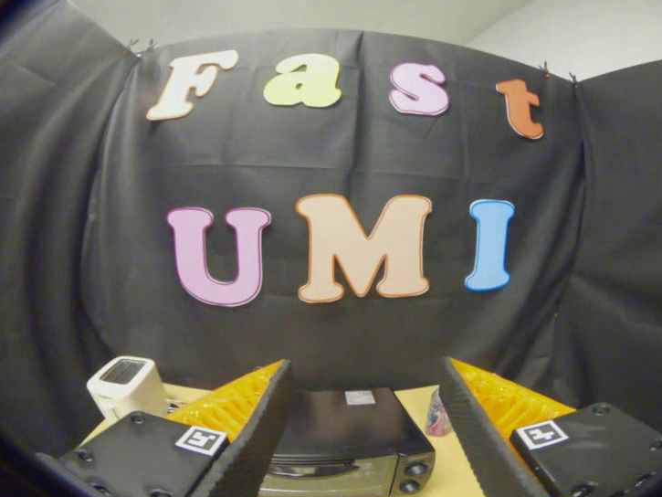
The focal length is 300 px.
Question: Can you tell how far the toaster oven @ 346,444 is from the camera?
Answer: about 34.0 centimeters

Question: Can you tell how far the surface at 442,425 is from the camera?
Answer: about 53.4 centimeters

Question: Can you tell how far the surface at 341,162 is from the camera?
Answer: about 75.3 centimeters

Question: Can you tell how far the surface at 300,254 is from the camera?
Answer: about 76.5 centimeters

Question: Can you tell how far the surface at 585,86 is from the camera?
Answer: about 69.0 centimeters

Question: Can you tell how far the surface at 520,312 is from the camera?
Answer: about 80.7 centimeters

